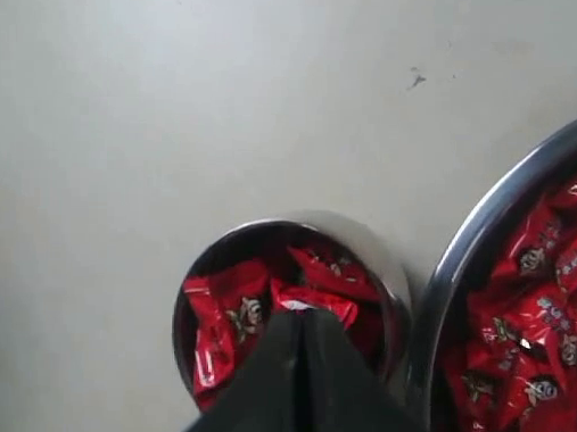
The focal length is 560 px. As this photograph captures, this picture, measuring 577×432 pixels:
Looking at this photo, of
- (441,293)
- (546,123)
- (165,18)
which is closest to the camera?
(441,293)

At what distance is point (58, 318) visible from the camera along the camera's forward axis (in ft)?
0.91

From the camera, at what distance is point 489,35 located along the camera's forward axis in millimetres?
230

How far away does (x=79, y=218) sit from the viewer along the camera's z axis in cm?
27.6

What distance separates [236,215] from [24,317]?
11.9cm

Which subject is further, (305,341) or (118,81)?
(118,81)

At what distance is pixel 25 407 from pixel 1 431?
0.02m

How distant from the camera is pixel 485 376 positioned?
204 millimetres

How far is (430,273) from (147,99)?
6.06 inches

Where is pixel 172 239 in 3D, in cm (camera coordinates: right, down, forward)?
(-5.4, 1.1, 26.3)

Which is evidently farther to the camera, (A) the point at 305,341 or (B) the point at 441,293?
(B) the point at 441,293

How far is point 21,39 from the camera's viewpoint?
0.29m

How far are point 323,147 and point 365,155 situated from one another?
0.02 meters

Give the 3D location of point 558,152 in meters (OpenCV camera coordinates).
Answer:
(0.091, -0.021, 0.187)

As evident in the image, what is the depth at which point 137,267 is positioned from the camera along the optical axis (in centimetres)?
26.7

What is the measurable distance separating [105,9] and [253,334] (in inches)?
7.54

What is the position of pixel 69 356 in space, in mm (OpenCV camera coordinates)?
(-104, 67, 274)

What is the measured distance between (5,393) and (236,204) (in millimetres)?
148

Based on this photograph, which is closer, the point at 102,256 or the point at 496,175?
the point at 496,175

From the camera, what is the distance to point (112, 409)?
26.7 centimetres

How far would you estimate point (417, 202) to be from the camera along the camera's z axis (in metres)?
0.23

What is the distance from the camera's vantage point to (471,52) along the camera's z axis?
0.760ft

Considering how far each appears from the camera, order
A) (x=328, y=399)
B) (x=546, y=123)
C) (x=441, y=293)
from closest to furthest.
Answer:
(x=328, y=399), (x=441, y=293), (x=546, y=123)
